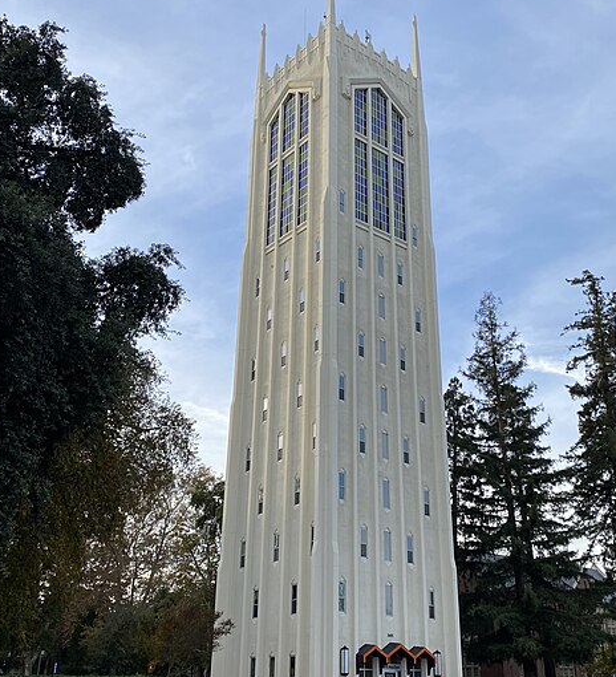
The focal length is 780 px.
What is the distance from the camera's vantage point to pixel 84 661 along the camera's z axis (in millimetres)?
47860

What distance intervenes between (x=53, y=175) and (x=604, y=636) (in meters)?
35.7

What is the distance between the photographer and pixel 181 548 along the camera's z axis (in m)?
46.0

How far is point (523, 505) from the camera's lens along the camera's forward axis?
45.1 meters

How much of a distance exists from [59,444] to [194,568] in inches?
1173

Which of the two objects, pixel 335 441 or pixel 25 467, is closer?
pixel 25 467

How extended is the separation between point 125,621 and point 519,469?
940 inches

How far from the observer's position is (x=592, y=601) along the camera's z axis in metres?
42.7

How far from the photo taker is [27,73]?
2502cm

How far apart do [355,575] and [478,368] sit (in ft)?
60.7

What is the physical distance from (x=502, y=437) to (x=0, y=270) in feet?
114

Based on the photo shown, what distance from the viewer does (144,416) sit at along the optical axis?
29.1 meters

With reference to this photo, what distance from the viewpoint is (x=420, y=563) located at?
1566 inches

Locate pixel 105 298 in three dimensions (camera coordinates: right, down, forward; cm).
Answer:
(-656, -131, 2532)

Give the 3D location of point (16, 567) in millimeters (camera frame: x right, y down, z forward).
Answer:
(-7757, 6098, 20873)

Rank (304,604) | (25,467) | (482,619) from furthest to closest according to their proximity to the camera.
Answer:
1. (482,619)
2. (304,604)
3. (25,467)

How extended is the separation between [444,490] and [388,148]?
841 inches

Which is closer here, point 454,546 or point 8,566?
point 8,566

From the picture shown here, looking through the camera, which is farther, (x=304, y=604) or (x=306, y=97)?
(x=306, y=97)

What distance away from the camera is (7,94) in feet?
81.9

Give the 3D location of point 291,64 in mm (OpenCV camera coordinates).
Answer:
(-1105, -18321, 51877)

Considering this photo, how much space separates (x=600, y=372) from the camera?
4938cm

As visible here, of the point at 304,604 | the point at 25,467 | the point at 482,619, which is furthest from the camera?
the point at 482,619
